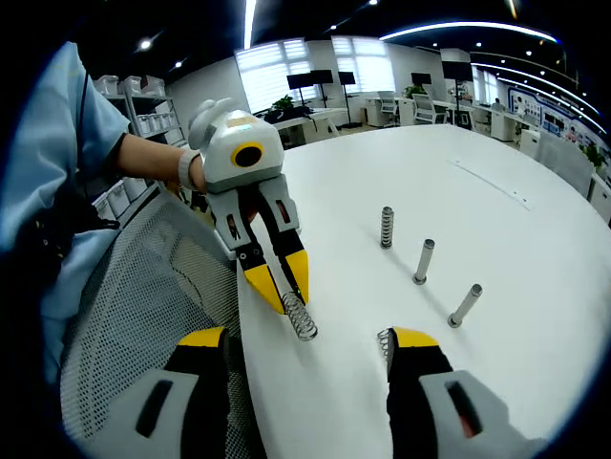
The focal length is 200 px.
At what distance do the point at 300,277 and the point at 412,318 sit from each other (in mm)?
126

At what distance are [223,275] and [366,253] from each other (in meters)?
0.228

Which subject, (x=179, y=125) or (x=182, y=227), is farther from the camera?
(x=179, y=125)

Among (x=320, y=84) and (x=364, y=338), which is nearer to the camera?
(x=364, y=338)

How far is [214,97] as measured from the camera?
124.98 inches

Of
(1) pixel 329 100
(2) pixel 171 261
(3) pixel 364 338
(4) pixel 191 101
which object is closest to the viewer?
(3) pixel 364 338

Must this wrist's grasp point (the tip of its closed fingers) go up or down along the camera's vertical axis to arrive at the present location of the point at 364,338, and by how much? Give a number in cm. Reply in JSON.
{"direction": "down", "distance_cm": 3.9}

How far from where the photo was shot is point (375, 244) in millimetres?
275

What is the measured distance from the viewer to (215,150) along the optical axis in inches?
5.36

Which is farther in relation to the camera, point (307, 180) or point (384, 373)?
point (307, 180)

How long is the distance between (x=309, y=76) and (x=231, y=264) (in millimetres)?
4371

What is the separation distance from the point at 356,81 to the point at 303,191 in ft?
16.174

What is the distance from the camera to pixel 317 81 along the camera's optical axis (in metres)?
3.279

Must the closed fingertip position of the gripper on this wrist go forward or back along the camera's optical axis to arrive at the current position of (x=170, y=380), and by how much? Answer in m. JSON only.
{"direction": "back", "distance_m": 0.078}

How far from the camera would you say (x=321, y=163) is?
556mm

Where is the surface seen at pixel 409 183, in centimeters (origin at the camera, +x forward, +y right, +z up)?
(38.7, 21.5, 11.6)

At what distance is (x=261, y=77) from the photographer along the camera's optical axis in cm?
323.0

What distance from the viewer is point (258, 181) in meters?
0.193

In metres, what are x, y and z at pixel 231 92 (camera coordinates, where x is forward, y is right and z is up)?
(3.228, -1.642, 3.050)

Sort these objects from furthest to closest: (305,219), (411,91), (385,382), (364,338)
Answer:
(411,91)
(305,219)
(364,338)
(385,382)

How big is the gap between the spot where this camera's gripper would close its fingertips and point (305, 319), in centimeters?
2.1

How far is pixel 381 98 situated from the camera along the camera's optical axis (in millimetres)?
3289

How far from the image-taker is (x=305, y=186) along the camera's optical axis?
0.459 meters

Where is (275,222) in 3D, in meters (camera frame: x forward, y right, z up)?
(0.190, -0.032, 0.014)

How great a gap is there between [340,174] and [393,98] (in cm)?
393.8

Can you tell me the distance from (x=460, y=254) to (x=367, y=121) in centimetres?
495.8

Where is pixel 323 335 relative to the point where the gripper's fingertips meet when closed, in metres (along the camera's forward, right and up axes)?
(0.065, 0.010, -0.039)
